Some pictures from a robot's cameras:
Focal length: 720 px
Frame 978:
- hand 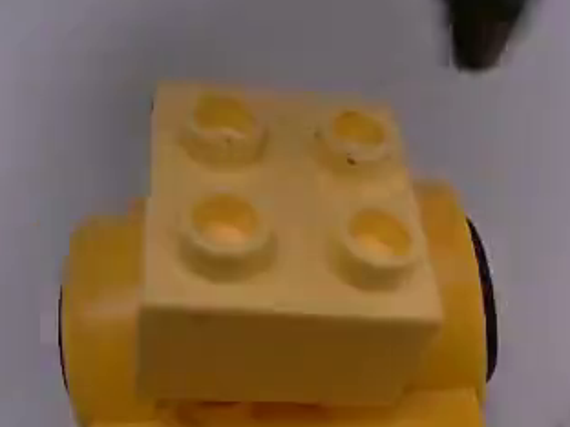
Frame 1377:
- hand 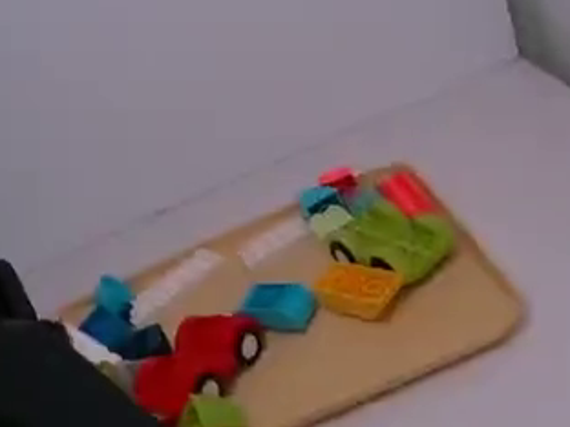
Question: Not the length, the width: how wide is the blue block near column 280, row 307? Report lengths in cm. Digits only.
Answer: 3.6

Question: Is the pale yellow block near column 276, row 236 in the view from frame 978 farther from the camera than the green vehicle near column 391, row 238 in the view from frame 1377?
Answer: no

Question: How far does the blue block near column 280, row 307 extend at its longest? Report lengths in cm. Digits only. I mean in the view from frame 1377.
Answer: 5.9

